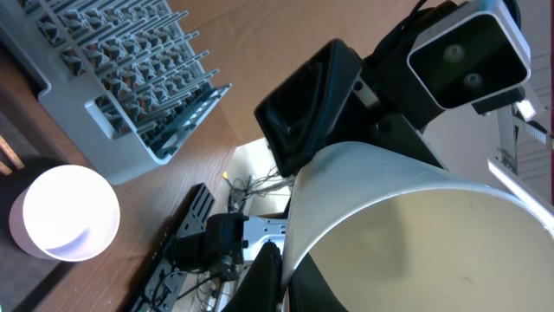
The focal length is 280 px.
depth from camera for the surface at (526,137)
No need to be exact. 332cm or so.
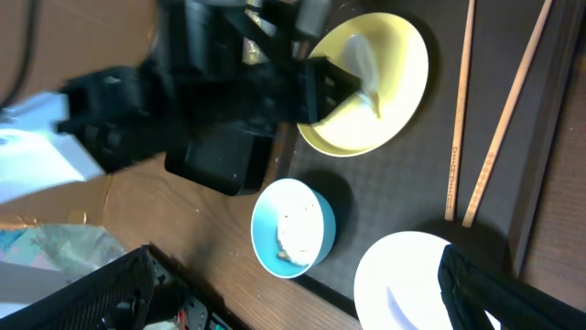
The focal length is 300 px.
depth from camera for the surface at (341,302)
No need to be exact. 35cm or so.
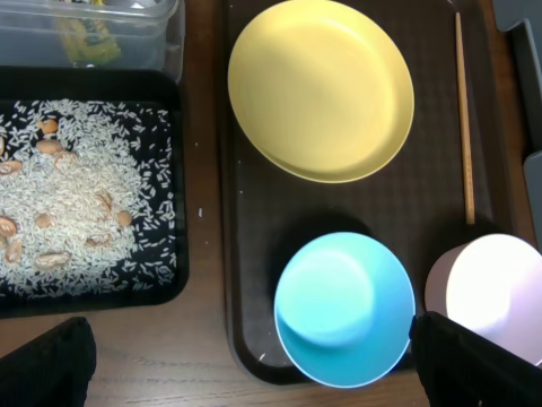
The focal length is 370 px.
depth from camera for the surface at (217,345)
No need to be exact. 31cm or so.
